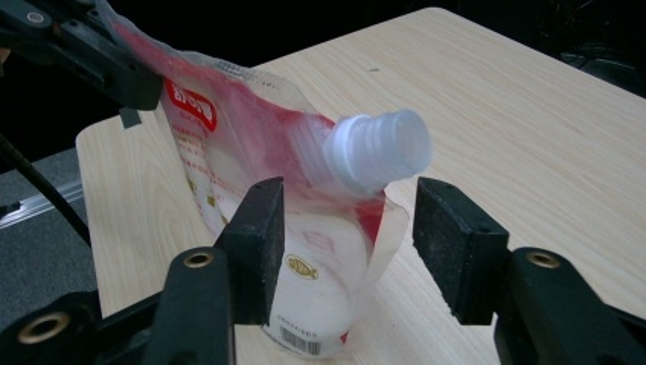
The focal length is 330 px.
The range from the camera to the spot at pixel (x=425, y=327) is 0.237 meters.
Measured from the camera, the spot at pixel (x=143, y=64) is 0.143 meters away.
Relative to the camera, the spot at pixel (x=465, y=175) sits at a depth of 0.326 meters.
